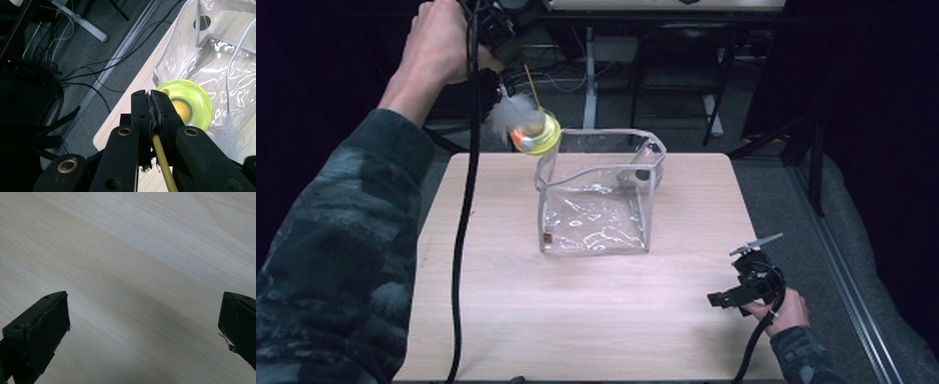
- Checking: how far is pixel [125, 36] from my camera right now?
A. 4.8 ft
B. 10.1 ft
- A. 4.8 ft
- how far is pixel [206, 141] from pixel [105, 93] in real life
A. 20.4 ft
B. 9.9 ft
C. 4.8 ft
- C. 4.8 ft
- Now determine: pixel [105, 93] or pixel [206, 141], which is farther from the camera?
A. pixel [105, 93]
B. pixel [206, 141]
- A. pixel [105, 93]
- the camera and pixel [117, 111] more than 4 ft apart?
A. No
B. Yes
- A. No
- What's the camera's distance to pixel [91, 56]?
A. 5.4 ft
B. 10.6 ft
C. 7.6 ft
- A. 5.4 ft
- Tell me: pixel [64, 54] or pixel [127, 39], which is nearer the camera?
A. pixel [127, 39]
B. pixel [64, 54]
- A. pixel [127, 39]
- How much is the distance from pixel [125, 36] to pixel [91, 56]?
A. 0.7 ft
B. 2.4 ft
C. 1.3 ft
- C. 1.3 ft
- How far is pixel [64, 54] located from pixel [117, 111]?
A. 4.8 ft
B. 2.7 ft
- A. 4.8 ft
